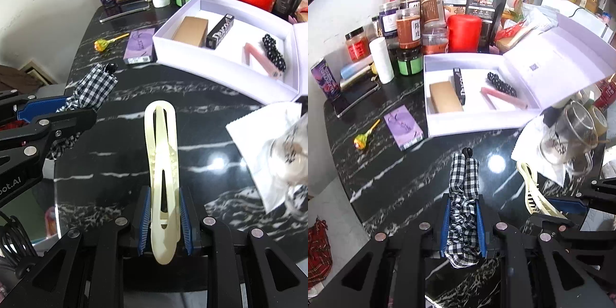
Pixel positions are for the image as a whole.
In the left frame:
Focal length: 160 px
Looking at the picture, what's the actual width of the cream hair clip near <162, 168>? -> 2.1 centimetres
